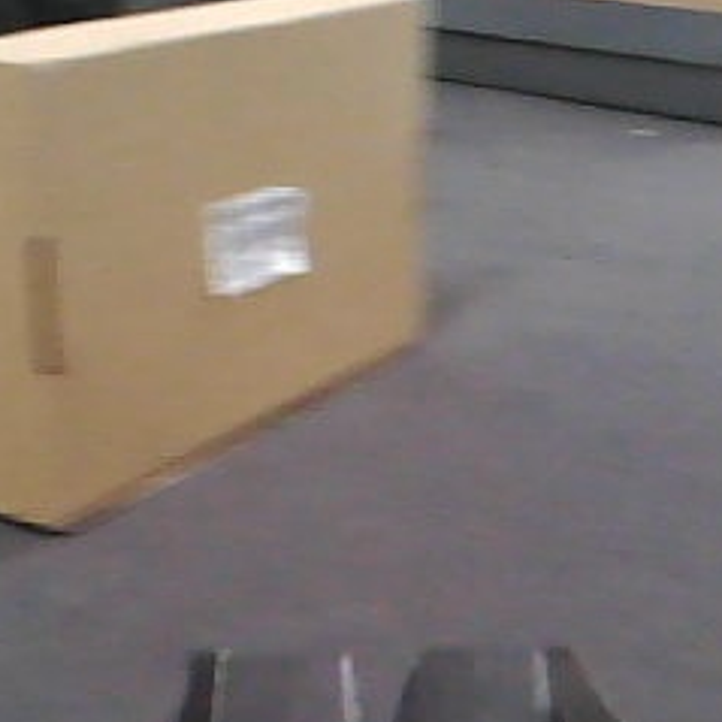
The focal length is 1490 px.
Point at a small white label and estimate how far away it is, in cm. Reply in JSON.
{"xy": [258, 237], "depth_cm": 51.5}
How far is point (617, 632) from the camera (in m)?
0.424
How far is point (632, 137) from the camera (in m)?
0.981
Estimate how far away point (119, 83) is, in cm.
43.8
